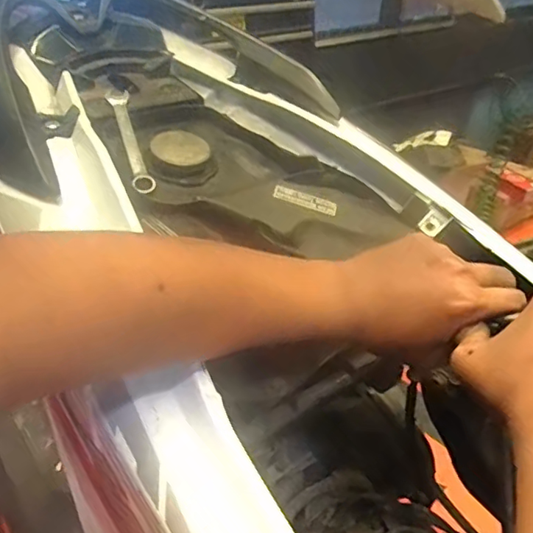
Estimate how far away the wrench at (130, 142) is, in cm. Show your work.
Edge pixels: (115, 90), (147, 194)
Real span parallel to the image plane ≈ 9.7 cm
Span in the image = √((147 − 115)² + (194 − 90)²) = 109 px
Focal length ≈ 550 px
Distance = focal length × real span ÷ span in the image = 550 × 9.7 ÷ 109 = 48.9 cm
